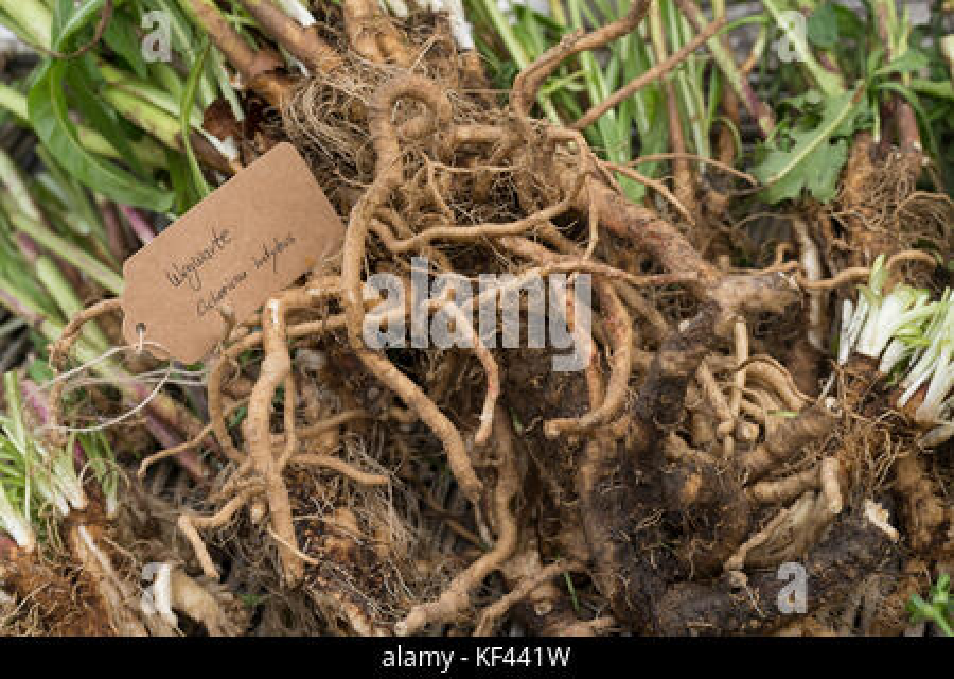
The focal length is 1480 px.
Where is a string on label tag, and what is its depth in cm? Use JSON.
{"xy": [113, 380], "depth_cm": 60.9}
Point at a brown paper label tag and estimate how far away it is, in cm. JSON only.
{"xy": [227, 255], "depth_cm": 57.2}
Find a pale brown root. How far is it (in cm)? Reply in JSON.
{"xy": [486, 561], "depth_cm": 58.4}
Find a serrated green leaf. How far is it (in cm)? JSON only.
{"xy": [73, 149], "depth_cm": 62.8}
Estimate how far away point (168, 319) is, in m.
0.567
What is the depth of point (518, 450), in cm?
60.5
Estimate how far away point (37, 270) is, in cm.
68.6
